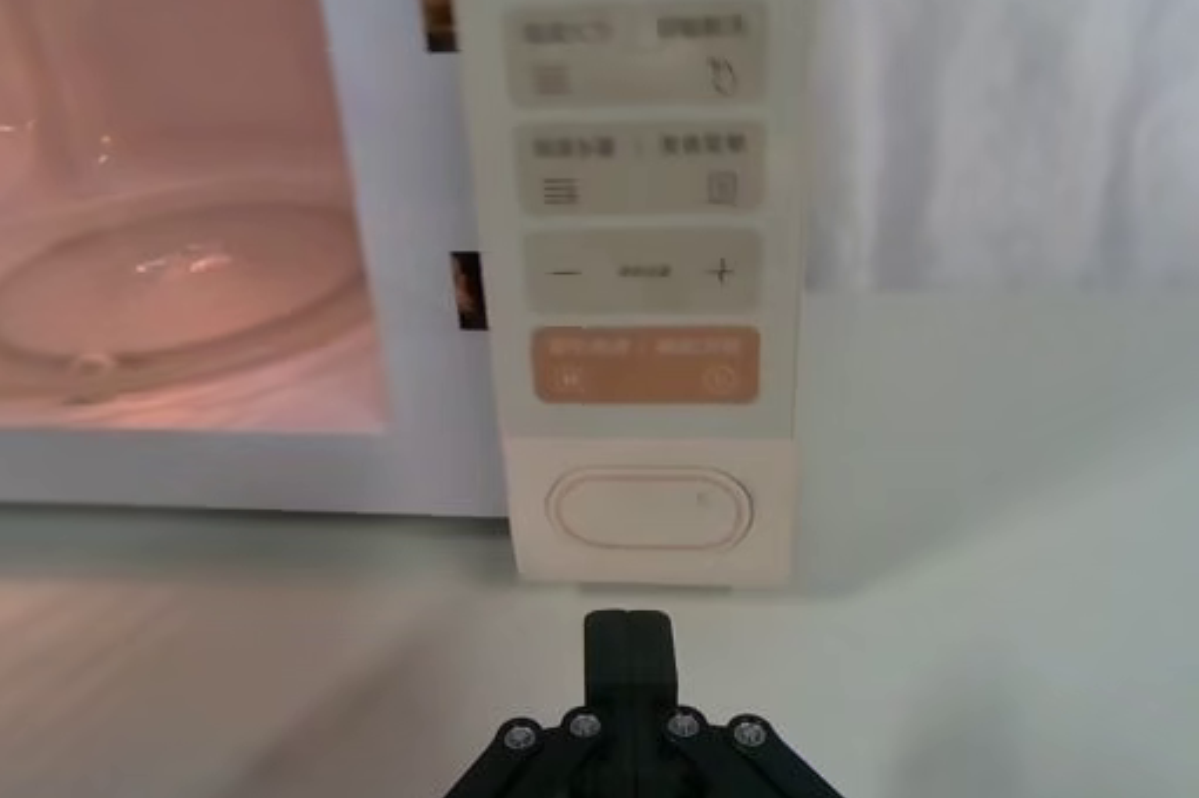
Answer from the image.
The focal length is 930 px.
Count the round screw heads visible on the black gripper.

There are four round screw heads visible on the gripper.

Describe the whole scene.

A pale microwave stands on a light surface, with its lit interior visible at the left and a panel of controls beside it. A black gripper with closed jaws reaches in from the bottom, and a whitish, softly streaked backdrop is at the upper right.

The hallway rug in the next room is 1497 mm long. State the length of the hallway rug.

The hallway rug is 1497 mm long.

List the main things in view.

A microwave with its control panel, a glass turntable inside it, a pale surface, a whitish backdrop and a black gripper are in view.

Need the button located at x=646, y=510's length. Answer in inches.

2.4 in

